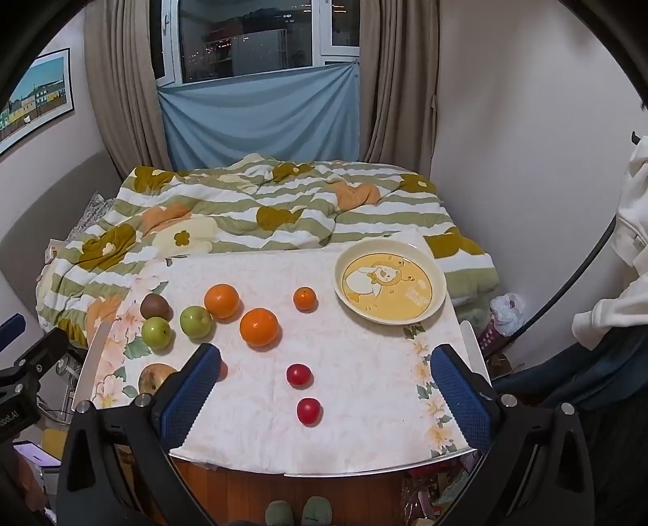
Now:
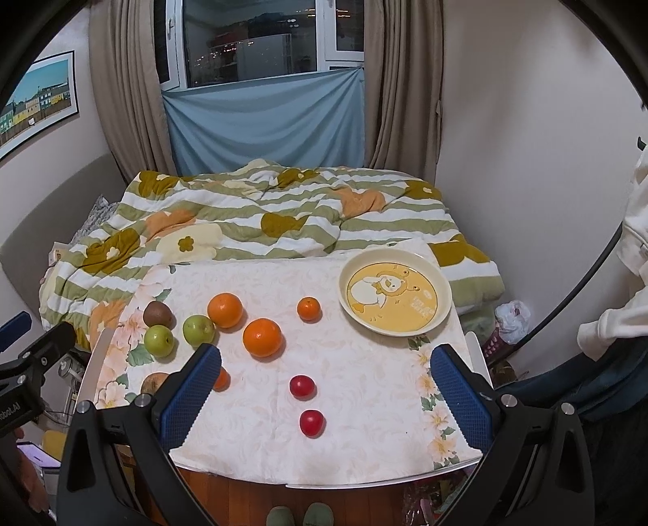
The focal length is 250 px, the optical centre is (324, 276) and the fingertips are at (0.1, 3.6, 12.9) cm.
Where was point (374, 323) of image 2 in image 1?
[369, 312]
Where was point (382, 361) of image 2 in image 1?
[378, 350]
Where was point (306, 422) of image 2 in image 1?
[303, 411]
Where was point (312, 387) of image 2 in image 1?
[309, 375]
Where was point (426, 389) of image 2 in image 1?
[422, 377]
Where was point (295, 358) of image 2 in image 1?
[292, 347]
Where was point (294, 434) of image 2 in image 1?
[291, 423]
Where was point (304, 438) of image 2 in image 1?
[301, 427]
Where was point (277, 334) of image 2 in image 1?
[274, 324]
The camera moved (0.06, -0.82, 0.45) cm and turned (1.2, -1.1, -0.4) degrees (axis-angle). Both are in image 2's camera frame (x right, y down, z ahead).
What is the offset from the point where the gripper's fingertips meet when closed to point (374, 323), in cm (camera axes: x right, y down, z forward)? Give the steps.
Match in image 1: (369, 312)
Lens distortion: small
With the camera's turn undone = (369, 312) rotated by (-1.2, 1.1, 0.4) degrees = (374, 318)
Shift in y = 318 - 323 = -5 px, too small to triangulate
Depth by eye ≈ 38.3 cm
Right of the camera ≈ 7.7 cm
Down from the camera ≈ 7.4 cm
Offset = (right, down, depth) - fingertips = (7.7, 7.4, 38.3) - (0.1, 3.6, 12.9) = (7.6, 3.8, 25.4) cm
If I closed now, would that point be between the fingertips? no
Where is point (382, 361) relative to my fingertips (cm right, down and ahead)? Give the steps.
Match in image 1: (378, 350)
Lens distortion: small
With the camera's turn undone = (378, 350) rotated by (-1.2, 1.1, 0.4) degrees = (383, 356)
Shift in y = 356 - 361 = -5 px, too small to triangulate
Depth by eye ≈ 34.1 cm
Right of the camera ≈ 8.4 cm
Down from the camera ≈ 12.4 cm
Offset = (right, down, depth) - fingertips = (8.4, 12.4, 34.1) - (0.1, 3.6, 12.9) = (8.3, 8.8, 21.2) cm
If I closed now, would that point be between the fingertips? no
